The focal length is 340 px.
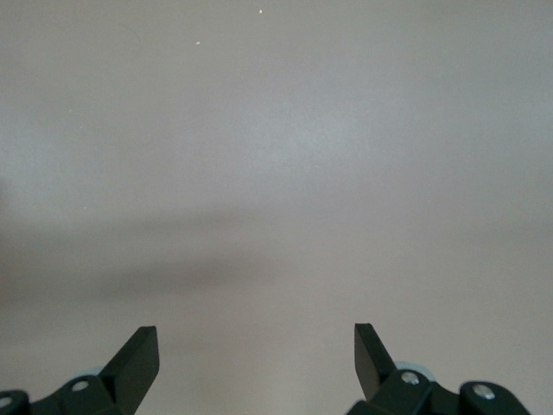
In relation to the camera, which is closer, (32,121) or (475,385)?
(475,385)

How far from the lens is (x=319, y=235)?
0.577 meters

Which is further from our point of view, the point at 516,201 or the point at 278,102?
the point at 516,201

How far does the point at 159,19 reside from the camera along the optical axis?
0.520 m

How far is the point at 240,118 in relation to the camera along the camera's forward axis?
0.546 m

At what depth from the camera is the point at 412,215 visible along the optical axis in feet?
1.920

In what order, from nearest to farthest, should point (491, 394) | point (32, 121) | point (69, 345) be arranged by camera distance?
point (491, 394)
point (32, 121)
point (69, 345)

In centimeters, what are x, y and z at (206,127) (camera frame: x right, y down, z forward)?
(-11.7, -13.2, 54.4)

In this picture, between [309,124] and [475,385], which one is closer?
[475,385]

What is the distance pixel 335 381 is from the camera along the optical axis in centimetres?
61.0

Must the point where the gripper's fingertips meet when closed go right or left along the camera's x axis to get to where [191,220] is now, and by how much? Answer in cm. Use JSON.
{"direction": "left", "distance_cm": 13.5}

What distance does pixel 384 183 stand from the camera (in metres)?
0.575

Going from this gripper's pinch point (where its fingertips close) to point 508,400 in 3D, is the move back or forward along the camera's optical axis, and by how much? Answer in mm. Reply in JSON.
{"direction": "back", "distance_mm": 72}

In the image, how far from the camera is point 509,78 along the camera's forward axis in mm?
569

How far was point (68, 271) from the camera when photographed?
1.813ft

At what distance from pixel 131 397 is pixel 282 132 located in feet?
1.564

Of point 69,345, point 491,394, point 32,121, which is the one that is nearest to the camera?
point 491,394

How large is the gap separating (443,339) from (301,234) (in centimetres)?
33.6

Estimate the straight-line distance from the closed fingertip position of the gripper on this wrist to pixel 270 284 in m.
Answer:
0.423

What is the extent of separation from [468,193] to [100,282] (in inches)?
25.76

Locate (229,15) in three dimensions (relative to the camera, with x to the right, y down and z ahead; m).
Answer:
(-0.078, -0.307, 0.526)

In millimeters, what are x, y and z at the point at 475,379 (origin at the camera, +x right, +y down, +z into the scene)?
(375, 326, 631)

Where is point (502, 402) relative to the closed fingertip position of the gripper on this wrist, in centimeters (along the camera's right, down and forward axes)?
(7.2, -0.7, -7.3)

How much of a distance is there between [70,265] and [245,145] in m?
0.354

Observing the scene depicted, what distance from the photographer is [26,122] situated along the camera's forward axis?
0.522 meters

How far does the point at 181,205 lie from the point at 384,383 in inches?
19.40

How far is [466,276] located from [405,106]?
324 mm
